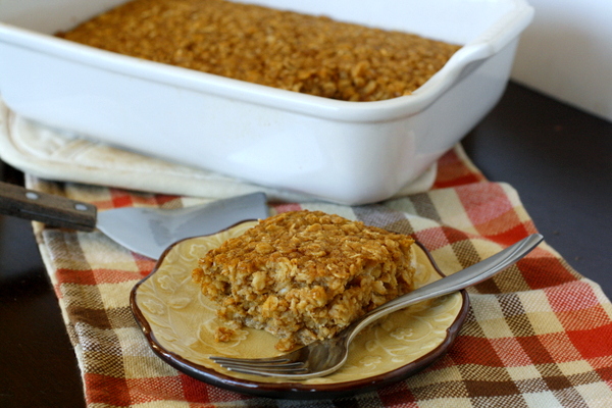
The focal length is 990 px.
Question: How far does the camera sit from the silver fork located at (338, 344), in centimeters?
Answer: ~47.1 cm

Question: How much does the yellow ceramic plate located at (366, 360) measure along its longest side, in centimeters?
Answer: ~15.5 cm

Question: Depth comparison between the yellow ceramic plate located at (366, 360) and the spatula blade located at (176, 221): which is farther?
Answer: the spatula blade

